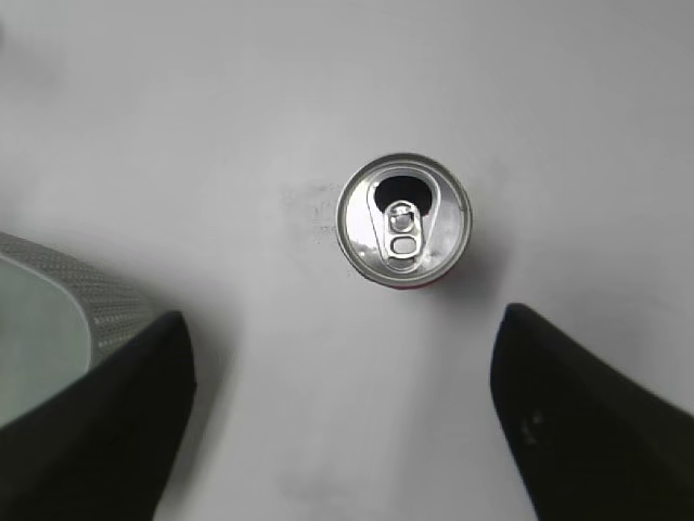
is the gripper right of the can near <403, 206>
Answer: no
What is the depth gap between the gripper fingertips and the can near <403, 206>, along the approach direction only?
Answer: 4.0 in
